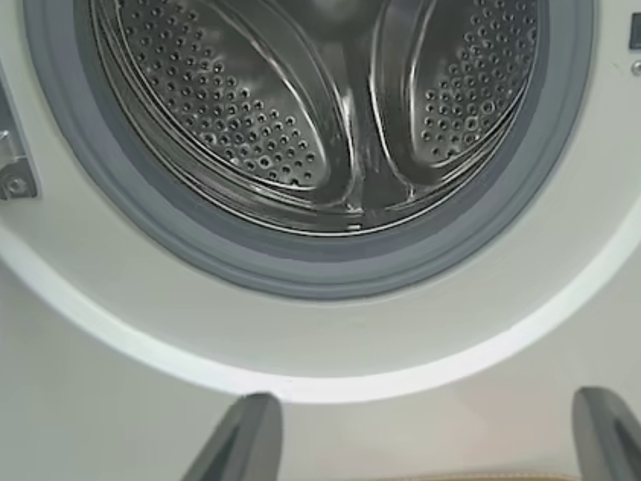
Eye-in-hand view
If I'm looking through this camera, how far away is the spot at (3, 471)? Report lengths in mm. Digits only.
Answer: 594
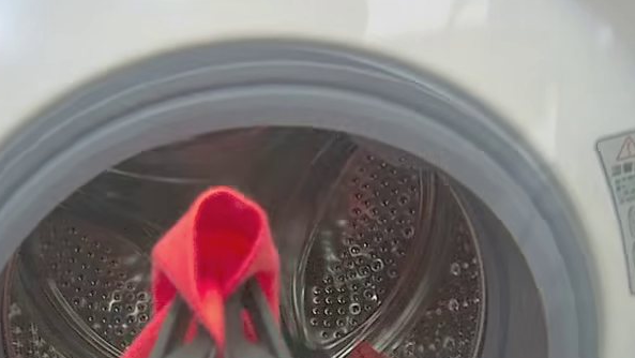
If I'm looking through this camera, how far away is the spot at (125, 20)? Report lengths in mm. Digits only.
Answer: 189
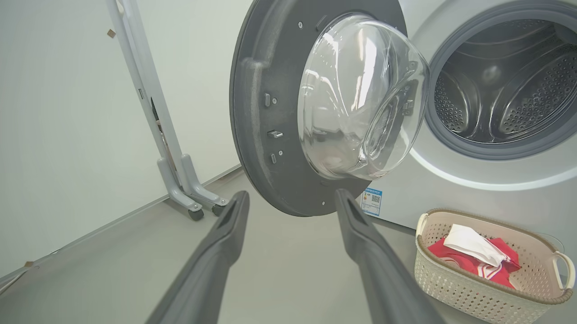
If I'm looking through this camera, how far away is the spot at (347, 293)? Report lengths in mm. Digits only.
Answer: 524
